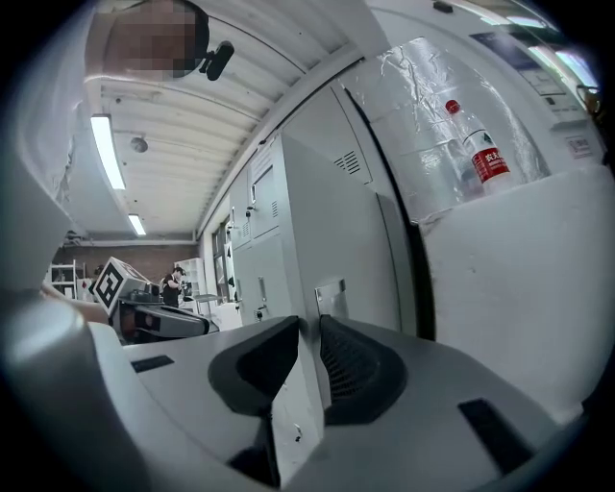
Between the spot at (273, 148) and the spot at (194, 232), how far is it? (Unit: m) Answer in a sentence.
The estimated distance from the spot at (273, 148) to the spot at (194, 232) is 4.761 metres.

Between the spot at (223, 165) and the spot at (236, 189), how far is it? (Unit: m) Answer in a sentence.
The estimated distance from the spot at (223, 165) to the spot at (236, 189) is 1.601 metres.

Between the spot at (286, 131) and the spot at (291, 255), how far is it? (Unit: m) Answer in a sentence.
The estimated distance from the spot at (286, 131) to the spot at (291, 255) is 0.620 metres.

